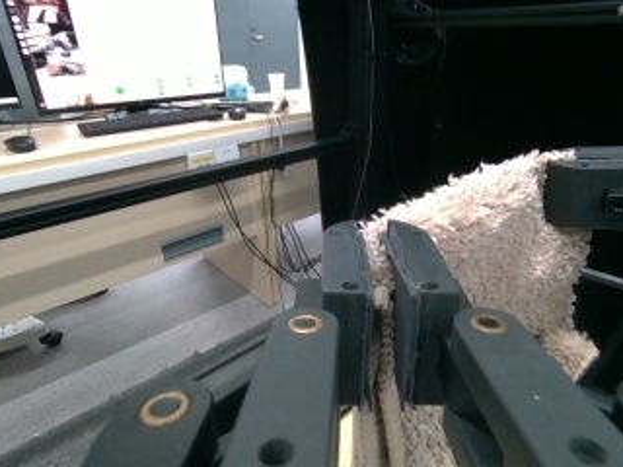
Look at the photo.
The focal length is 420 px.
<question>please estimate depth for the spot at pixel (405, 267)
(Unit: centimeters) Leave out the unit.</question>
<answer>8.4</answer>
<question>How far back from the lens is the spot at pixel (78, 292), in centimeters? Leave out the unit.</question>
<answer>123.1</answer>
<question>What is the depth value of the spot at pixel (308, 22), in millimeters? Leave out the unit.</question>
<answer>1139</answer>
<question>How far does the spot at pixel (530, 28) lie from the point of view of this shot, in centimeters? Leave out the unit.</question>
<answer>97.3</answer>
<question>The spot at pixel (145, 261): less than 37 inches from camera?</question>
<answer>No.</answer>
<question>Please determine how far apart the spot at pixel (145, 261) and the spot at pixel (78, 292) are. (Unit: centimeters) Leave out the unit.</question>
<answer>19.7</answer>
